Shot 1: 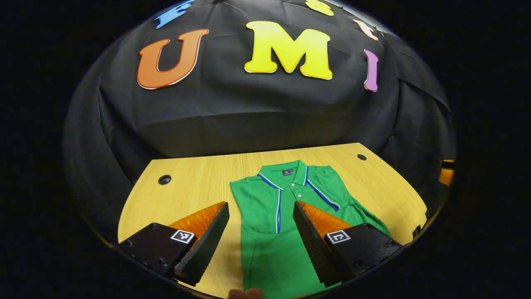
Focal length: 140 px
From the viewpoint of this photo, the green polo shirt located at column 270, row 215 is 26.0 centimeters away.
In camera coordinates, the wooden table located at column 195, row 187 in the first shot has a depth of 33.8 centimeters.
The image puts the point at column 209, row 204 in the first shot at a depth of 28.5 centimeters.
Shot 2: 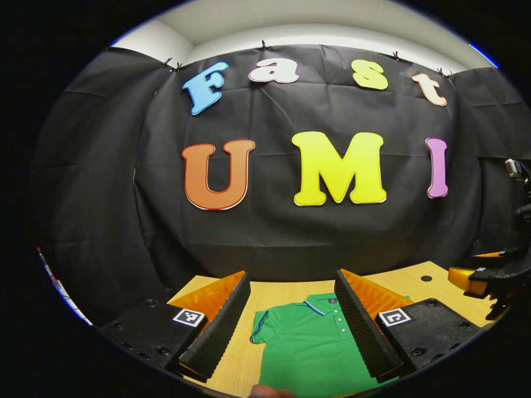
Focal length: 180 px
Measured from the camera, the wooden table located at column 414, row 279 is 42.7 centimeters away.
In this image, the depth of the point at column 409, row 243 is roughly 53.3 centimeters.
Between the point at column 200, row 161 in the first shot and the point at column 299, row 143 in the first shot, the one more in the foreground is the point at column 200, row 161 in the first shot.
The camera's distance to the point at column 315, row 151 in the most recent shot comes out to 59.9 centimeters.
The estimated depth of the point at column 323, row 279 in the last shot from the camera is 60.8 centimeters.
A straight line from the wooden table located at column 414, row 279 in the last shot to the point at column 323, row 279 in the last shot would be 38.1 centimeters long.
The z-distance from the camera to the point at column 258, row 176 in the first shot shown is 40.0 centimeters.
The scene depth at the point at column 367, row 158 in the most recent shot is 55.3 centimeters.
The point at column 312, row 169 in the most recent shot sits 60.1 centimeters from the camera.
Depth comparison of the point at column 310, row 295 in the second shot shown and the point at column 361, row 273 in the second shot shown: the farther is the point at column 361, row 273 in the second shot shown.
